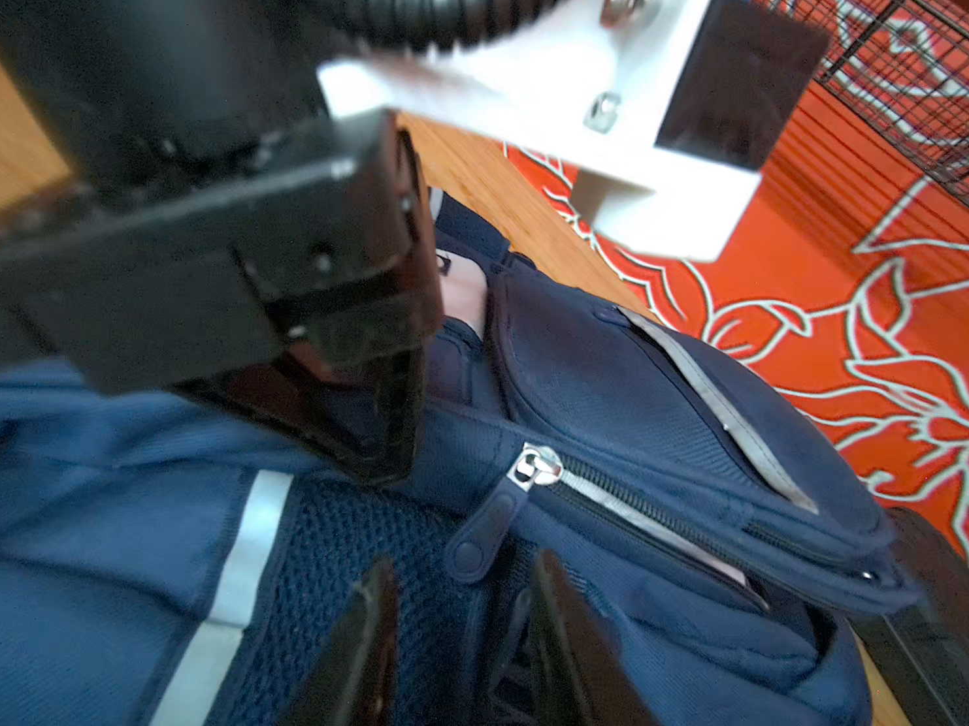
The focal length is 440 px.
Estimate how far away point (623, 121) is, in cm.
8.3
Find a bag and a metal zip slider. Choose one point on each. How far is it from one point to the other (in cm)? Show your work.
Bag: pixel (109, 558), depth ≈ 11.2 cm
Metal zip slider: pixel (471, 550), depth ≈ 12.3 cm
Gap in the image plane ≈ 9.3 cm
Depth gap = 12.3 − 11.2 = 1.1 cm
Distance = √(gap in the image plane² + depth gap²) = √(9.3² + 1.1²) = 9.4 cm
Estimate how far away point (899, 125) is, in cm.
41.0
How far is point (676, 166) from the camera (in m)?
0.088
